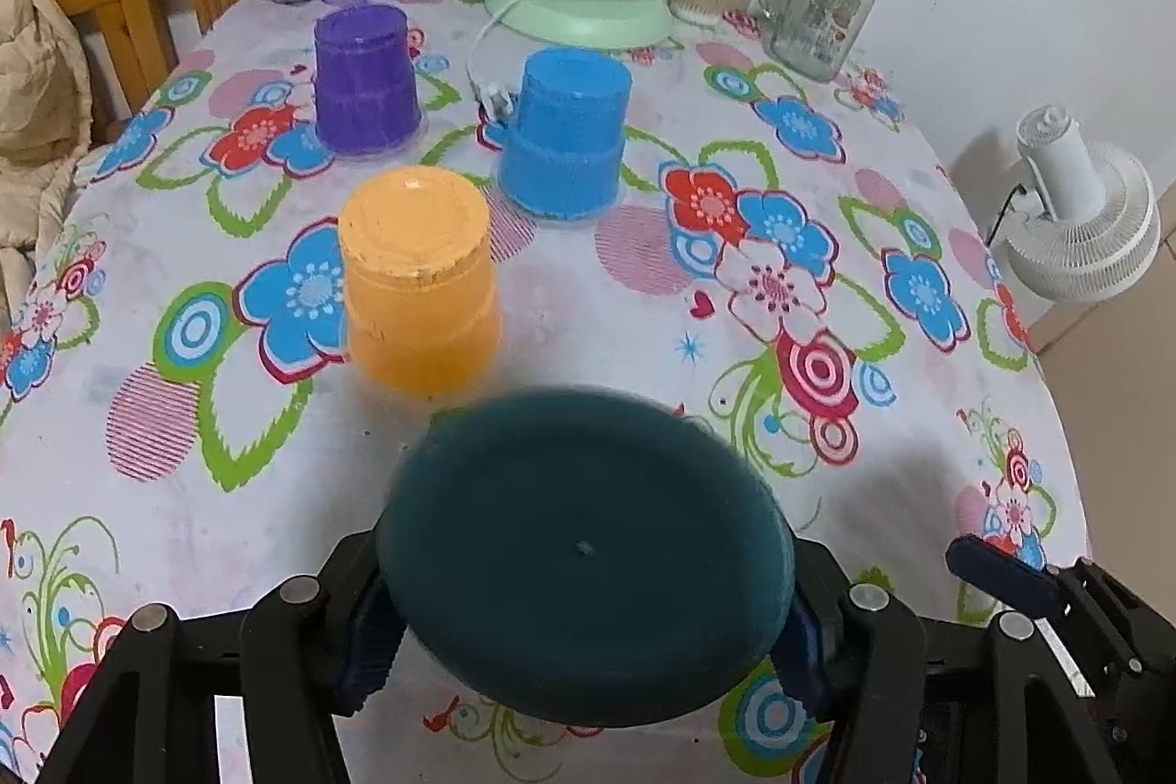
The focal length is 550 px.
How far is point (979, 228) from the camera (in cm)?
81.4
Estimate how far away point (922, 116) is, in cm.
63.4
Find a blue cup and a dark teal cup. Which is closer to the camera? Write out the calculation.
Blue cup: pixel (569, 130), depth: about 24.5 cm
Dark teal cup: pixel (587, 561), depth: about 8.0 cm
Compare the depths: 8.0 < 24.5
Closer: dark teal cup
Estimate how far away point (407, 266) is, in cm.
16.7
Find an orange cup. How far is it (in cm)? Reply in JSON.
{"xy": [418, 281], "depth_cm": 16.9}
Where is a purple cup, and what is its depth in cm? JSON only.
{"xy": [365, 81], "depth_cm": 25.7}
